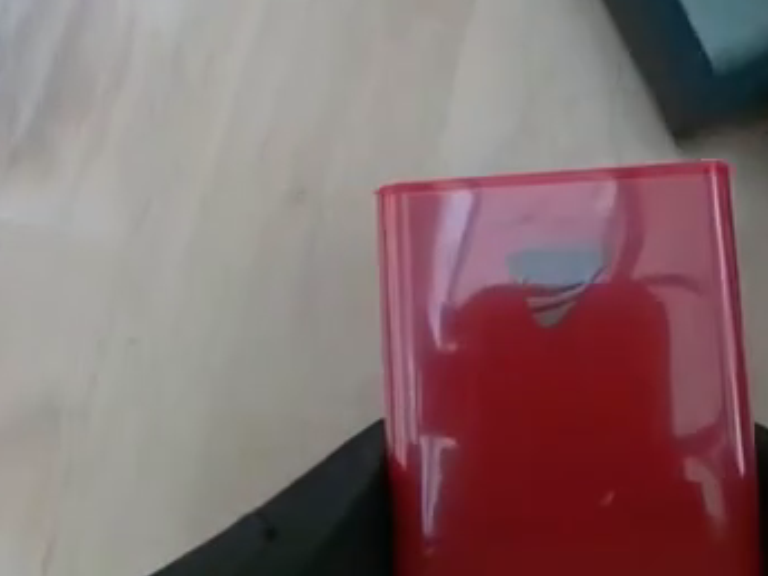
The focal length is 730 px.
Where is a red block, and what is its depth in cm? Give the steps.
Position in the image: (568, 394)
Endpoints: (386, 409), (747, 388)
Size in the image = sqrt((747 - 386)**2 + (409 - 388)**2) = 362 px
Actual size ~ 4.4 cm
Distance = focal length * actual size / size in the image = 730 * 4.4 / 362 = 8.9 cm
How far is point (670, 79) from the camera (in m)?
0.107
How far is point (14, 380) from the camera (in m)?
0.119
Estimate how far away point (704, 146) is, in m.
0.118
